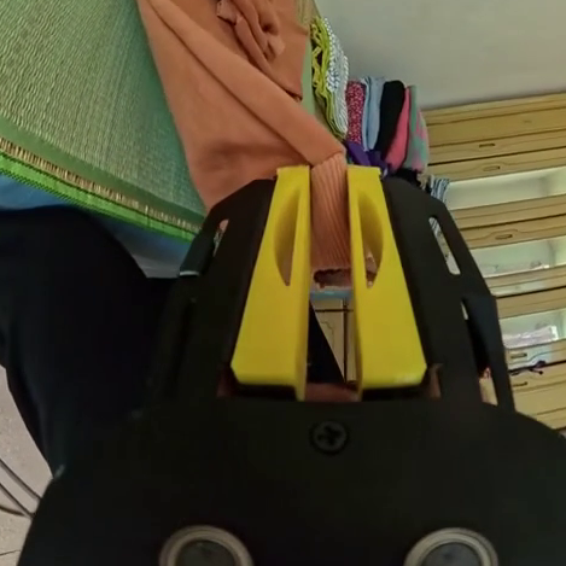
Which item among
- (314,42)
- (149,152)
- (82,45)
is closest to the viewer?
(82,45)

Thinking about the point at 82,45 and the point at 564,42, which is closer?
the point at 82,45

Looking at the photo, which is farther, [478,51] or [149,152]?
[478,51]

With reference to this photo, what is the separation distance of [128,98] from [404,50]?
1493mm

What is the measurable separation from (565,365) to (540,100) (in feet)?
5.282

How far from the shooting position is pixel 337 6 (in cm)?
102.1

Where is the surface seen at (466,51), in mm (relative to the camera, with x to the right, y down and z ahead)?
(907, -1102, 1230)

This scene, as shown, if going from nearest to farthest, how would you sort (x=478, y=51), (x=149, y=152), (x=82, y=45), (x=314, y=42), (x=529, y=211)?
(x=82, y=45)
(x=149, y=152)
(x=314, y=42)
(x=478, y=51)
(x=529, y=211)

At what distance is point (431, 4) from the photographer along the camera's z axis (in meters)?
0.965

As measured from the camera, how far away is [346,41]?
1.219 m

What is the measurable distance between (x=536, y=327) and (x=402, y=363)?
202.5cm

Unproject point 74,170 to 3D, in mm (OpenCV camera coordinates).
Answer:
(-189, -86, 262)

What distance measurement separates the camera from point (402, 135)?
1336mm

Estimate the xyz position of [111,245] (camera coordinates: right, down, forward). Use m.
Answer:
(-0.161, -0.027, 0.300)

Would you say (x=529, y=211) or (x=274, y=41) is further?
(x=529, y=211)

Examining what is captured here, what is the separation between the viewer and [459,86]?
1516mm

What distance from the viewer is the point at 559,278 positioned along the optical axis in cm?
151.5

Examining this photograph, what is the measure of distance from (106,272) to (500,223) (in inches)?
75.07

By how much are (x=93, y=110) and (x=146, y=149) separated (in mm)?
82

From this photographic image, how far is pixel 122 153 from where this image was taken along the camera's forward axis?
0.314 meters

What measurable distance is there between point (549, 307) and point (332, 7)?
1.892 m

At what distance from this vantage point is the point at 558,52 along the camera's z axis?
1123 millimetres

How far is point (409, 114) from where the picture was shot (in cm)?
131.2
